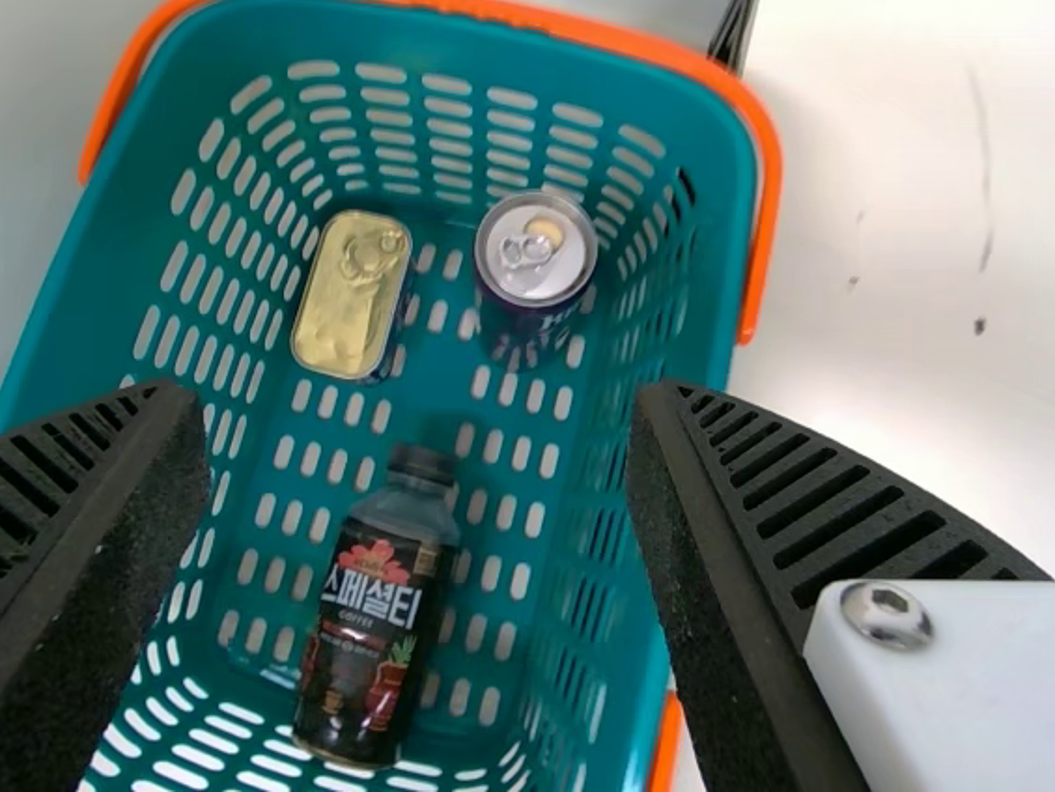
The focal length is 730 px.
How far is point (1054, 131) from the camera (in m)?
0.35
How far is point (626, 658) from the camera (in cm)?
25.8
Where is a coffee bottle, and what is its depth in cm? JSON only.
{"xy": [374, 619], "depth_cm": 37.2}
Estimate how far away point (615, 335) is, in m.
0.43
